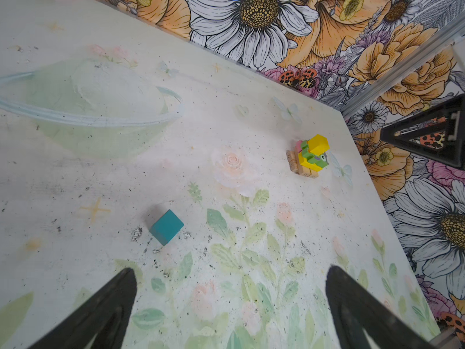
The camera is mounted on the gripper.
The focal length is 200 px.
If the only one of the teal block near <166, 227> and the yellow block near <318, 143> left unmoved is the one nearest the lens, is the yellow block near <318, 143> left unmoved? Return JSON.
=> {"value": "no"}
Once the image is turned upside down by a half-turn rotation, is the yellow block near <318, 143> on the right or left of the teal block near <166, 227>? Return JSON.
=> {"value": "left"}
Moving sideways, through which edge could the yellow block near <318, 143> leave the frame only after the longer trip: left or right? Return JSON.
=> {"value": "left"}
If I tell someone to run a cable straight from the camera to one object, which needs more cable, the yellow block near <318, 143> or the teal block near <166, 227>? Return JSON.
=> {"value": "the yellow block"}
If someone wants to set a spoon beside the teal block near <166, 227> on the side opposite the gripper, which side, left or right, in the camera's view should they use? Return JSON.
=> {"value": "left"}
